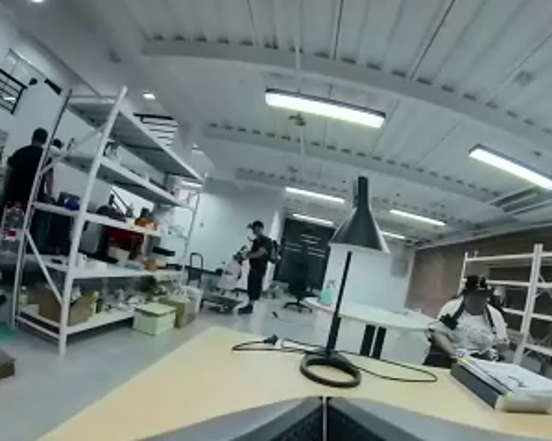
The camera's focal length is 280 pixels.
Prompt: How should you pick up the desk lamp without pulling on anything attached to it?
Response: Grip it gently by its thin upright stem, keep it level, and make sure the loose cable on the table doesn't snag.

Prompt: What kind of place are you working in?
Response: It looks like an indoor workshop or warehouse-style room with metal shelving and a white ribbed ceiling.

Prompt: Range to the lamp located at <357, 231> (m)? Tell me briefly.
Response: The camera is separated from the lamp located at <357, 231> by 0.60 meters.

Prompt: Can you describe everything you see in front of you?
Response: A black lamp with a cone-shaped shade stands on a light wooden table, with its cable lying beside it and a stack of papers or a binder near the right edge. On the left, white metal shelves hold assorted items and boxes, and more shelving stands on the right. Three people are in view: one behind the left shelves, one standing farther back in dark clothes, and one at the right wearing a dark cap and a patterned top.

